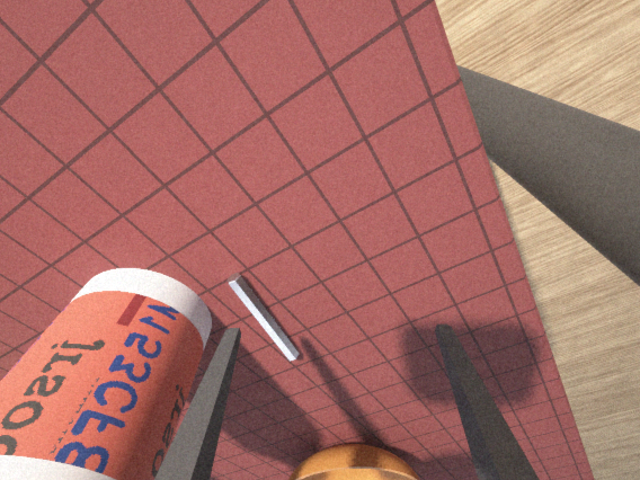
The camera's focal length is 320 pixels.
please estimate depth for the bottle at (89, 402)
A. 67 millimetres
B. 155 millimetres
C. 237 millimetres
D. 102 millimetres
D
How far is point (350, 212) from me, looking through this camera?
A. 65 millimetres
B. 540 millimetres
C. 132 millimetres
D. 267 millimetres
C
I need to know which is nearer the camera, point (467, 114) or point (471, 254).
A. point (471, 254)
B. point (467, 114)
B
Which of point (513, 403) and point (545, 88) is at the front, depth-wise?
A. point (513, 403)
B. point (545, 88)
A
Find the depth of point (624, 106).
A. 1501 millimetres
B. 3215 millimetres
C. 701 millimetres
C
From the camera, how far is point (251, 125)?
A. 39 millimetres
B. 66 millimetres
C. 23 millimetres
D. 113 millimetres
D
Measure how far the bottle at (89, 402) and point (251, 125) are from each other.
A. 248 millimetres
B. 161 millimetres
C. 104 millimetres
C
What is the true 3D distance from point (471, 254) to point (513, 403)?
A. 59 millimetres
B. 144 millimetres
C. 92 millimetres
B
